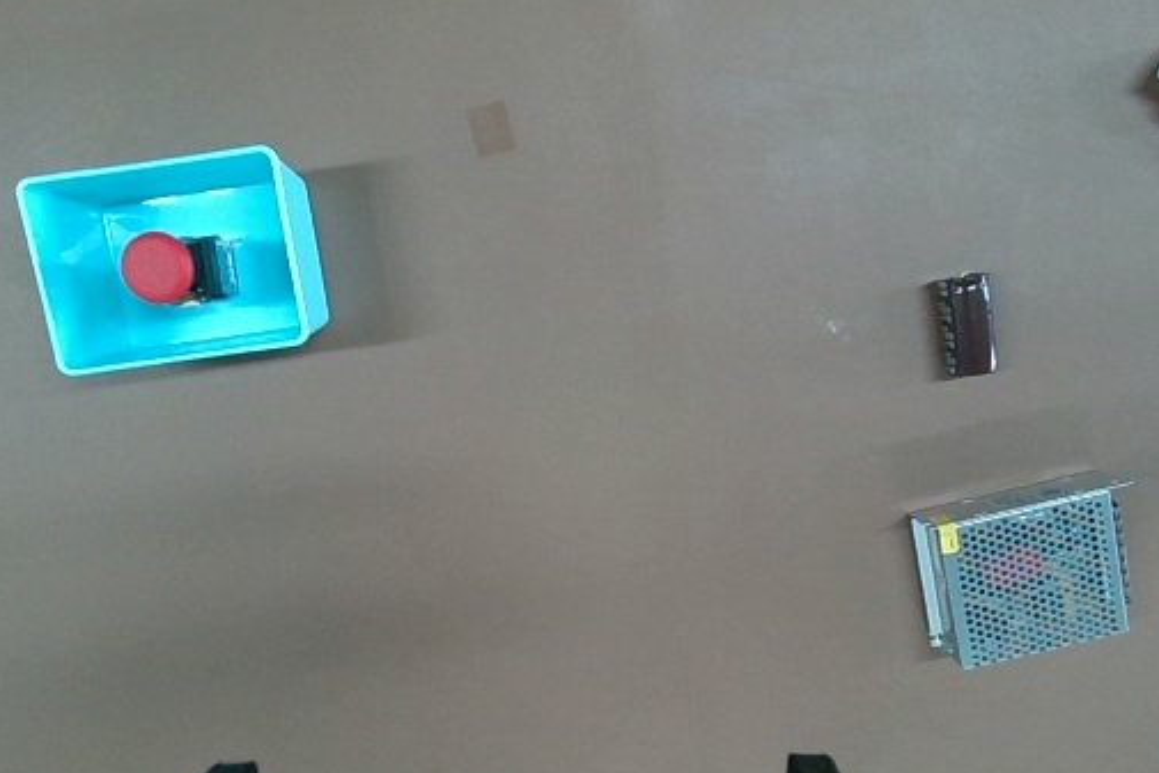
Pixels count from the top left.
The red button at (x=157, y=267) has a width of 37 millimeters.
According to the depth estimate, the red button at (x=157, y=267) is 475 millimeters from the camera.
